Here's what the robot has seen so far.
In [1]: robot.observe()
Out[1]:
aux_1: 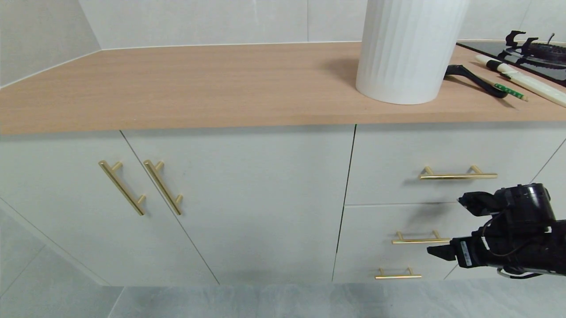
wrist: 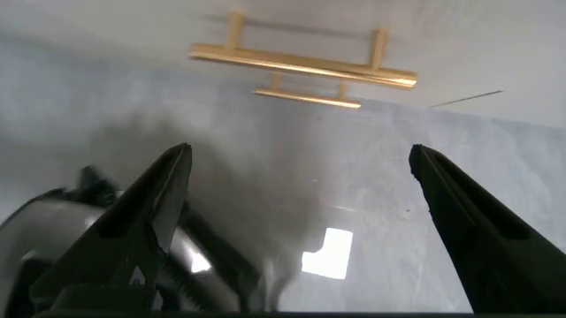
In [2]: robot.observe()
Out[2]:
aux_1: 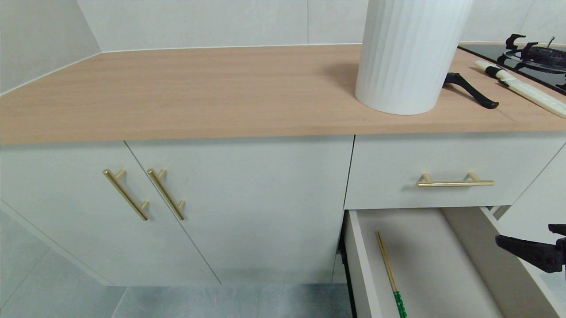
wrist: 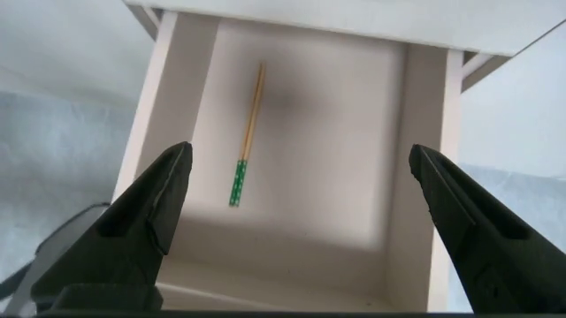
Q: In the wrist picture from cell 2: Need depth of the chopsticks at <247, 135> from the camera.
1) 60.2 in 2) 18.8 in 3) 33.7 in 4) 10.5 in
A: 2) 18.8 in
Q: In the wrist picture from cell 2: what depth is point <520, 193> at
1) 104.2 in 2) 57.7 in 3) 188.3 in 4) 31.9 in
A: 4) 31.9 in
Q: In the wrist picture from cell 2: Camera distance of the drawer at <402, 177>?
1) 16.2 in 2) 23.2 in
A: 1) 16.2 in
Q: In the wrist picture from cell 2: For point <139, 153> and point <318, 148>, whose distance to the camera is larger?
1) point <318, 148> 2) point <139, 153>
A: 1) point <318, 148>
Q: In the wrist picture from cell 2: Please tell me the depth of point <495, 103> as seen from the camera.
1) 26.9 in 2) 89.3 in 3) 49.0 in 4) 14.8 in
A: 4) 14.8 in
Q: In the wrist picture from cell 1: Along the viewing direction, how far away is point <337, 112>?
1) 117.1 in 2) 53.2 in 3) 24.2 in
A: 3) 24.2 in
